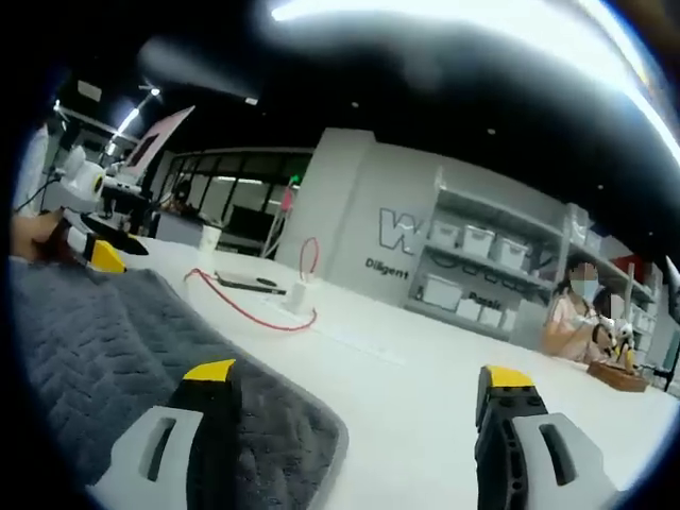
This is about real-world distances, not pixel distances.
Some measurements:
Going straight from the spot at pixel (x=241, y=316) to the spot at pixel (x=357, y=432) covers twenty-three centimetres.
Relative to the camera, the spot at pixel (x=241, y=316) sits at a depth of twenty-nine centimetres.
In this image, the depth of the spot at pixel (x=357, y=432) is roughly thirteen centimetres.
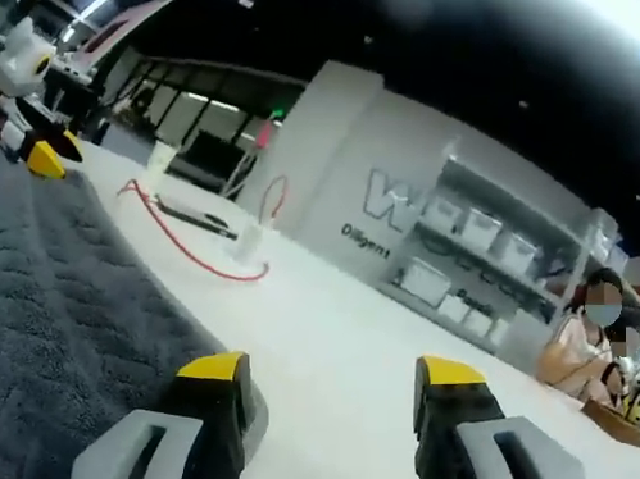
Going straight from the spot at pixel (x=258, y=82) to the spot at pixel (x=389, y=272) covers three hundred forty-three centimetres.
Relative to the camera, the spot at pixel (x=225, y=132) sits at a depth of three hundred sixty-seven centimetres.
In this image, the depth of the spot at pixel (x=389, y=272) is roughly two hundred centimetres.
